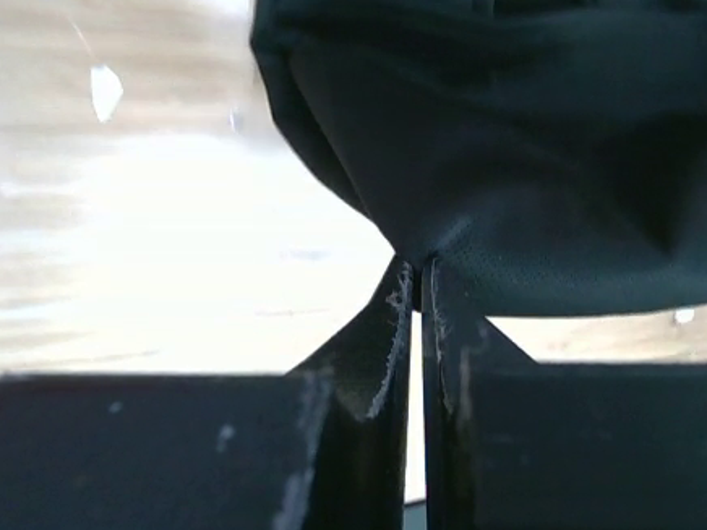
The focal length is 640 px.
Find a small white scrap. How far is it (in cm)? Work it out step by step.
Location: (107, 89)
Opposite edges: (107, 67), (107, 120)
Size in the image = 120 - 67 = 53 px
True size ≈ 1.9 cm
Distance from the camera = focal length × true size / size in the image = 640 × 1.9 / 53 = 22.9 cm
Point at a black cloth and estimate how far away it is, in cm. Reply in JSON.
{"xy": [508, 55], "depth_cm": 27.5}
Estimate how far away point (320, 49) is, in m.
0.240
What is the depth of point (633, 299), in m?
0.194
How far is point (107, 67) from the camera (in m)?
0.224
